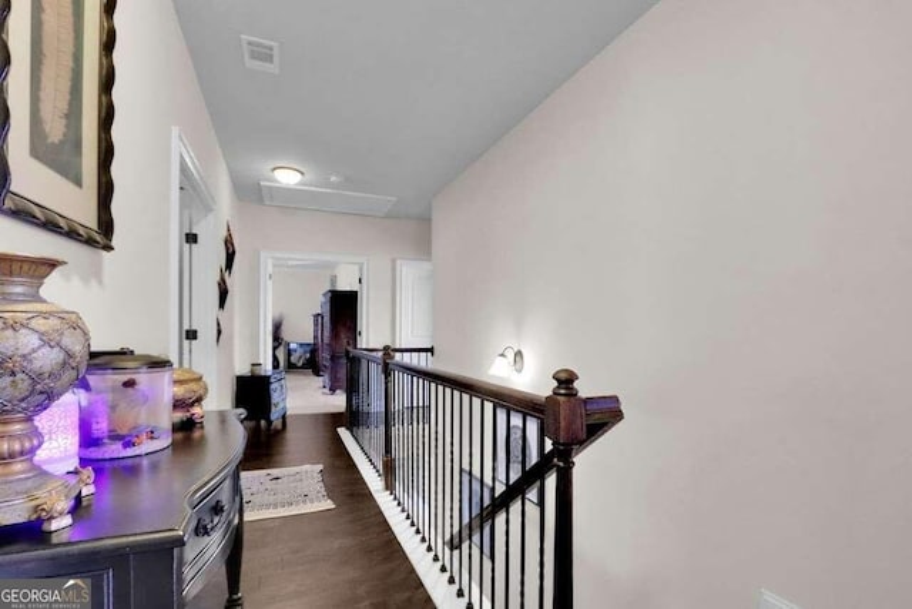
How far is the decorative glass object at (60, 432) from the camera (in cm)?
78.0
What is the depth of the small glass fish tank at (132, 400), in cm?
99.1
